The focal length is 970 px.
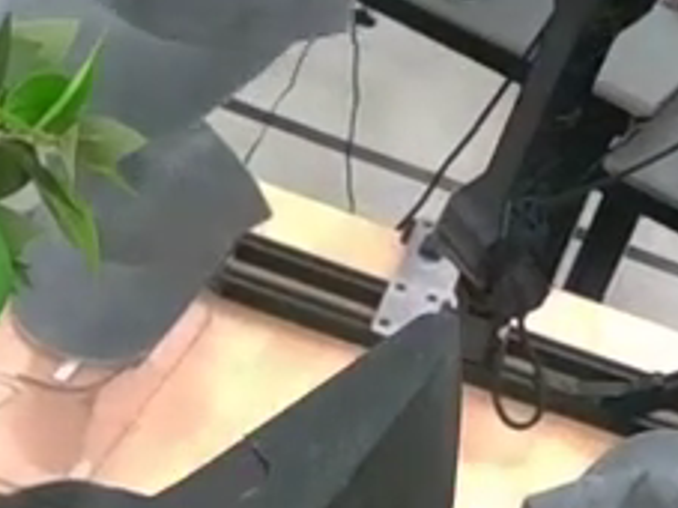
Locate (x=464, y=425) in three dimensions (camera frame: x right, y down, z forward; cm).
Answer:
(10.6, 14.1, 80.6)

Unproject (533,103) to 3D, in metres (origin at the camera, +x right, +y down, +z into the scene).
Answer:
(0.147, -0.114, 0.718)

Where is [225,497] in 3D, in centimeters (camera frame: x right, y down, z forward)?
(-0.7, 1.6, 7.1)

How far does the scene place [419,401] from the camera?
3.47 inches

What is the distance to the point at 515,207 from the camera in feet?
2.488

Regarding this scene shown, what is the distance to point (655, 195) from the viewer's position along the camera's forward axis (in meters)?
1.098

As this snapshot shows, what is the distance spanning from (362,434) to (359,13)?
4.015 feet

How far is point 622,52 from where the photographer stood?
4.013 feet

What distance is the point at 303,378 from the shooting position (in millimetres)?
816

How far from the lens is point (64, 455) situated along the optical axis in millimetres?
693

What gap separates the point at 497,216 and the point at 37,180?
47.3 centimetres

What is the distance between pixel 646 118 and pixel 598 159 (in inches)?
17.53

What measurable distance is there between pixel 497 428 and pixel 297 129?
198.0cm

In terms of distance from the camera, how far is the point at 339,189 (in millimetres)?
2528

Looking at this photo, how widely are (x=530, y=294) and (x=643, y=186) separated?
37.1cm

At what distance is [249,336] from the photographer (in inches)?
33.18

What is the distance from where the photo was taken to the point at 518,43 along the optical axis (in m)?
1.098
